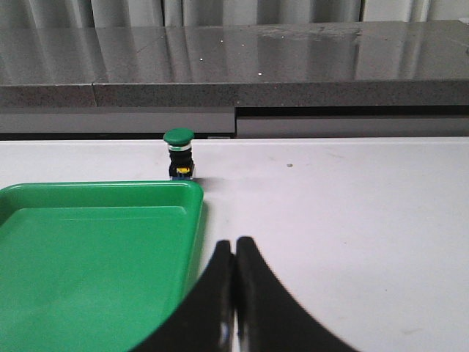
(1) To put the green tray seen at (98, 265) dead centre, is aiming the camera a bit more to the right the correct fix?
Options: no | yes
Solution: no
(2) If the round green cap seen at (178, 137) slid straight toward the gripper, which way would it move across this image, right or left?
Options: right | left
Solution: right
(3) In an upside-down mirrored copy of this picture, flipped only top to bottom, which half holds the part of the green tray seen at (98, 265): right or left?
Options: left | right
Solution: left
